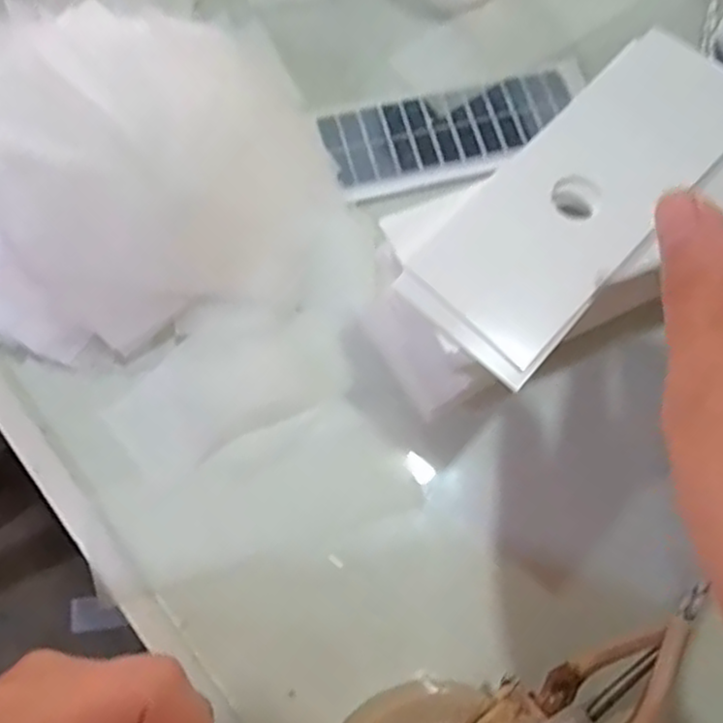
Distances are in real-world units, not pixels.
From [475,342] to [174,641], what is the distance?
170 millimetres

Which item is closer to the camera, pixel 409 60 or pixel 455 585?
pixel 455 585

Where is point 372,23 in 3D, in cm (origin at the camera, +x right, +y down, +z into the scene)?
(0.6, -17.2, 37.8)

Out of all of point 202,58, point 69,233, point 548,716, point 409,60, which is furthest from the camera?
point 409,60

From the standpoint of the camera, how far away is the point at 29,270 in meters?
0.298

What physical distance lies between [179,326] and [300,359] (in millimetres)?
53

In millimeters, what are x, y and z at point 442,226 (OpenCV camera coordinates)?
(27, -45, 246)

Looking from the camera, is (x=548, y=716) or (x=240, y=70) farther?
(x=240, y=70)

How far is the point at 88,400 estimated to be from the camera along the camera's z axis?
312mm

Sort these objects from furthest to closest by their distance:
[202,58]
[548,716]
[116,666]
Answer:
[202,58]
[548,716]
[116,666]

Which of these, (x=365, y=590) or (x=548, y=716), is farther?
(x=365, y=590)

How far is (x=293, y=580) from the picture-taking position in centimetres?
30.0

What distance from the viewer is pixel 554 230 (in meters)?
0.247

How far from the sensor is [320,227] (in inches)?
13.21

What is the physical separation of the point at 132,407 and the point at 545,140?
0.632ft

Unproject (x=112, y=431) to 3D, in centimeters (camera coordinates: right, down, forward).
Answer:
(-10.3, 2.9, 30.6)

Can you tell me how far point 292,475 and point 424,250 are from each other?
12.0cm

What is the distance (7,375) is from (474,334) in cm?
20.4

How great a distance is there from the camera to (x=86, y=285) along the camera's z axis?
0.302m

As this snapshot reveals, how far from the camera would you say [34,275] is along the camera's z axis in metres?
0.299

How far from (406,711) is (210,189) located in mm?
215

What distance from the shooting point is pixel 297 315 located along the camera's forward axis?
0.326 metres

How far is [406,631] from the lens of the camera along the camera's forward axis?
11.56 inches
